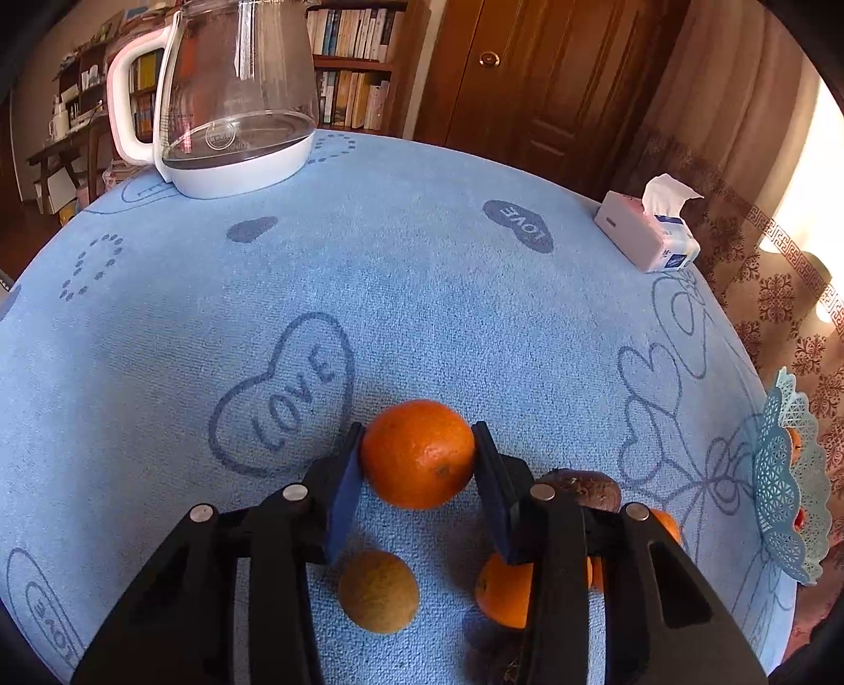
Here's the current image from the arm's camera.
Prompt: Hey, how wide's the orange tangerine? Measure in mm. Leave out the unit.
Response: 37

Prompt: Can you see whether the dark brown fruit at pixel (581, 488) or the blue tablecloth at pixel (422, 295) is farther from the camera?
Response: blue tablecloth

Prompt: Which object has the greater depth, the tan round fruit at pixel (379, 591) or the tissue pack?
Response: tissue pack

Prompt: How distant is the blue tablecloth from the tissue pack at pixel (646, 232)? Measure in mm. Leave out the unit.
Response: 259

